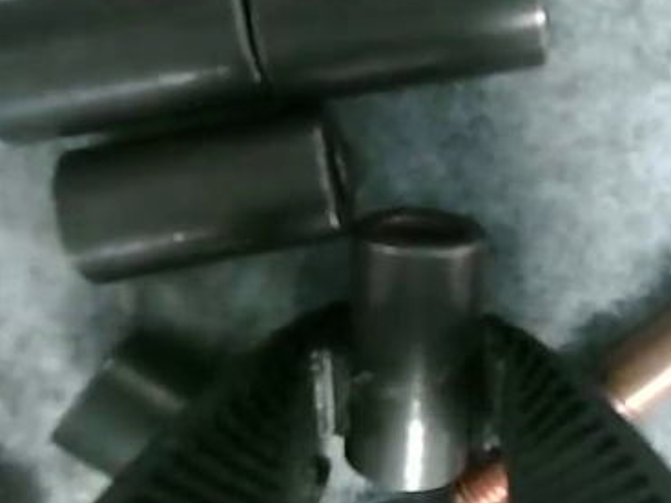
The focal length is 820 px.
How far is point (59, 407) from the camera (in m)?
0.118
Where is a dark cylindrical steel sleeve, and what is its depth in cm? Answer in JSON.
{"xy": [210, 194], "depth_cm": 9.7}
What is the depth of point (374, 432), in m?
0.103
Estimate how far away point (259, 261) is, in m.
0.114
